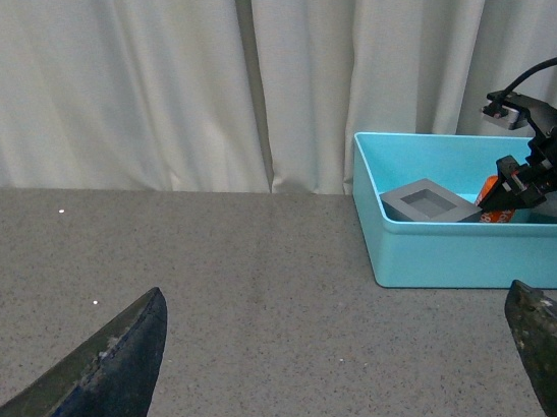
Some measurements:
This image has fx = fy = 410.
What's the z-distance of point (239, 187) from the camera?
approx. 0.666 metres

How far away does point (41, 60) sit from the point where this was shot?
approx. 0.552 metres

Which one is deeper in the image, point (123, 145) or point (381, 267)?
point (123, 145)

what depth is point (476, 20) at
approx. 0.517 metres

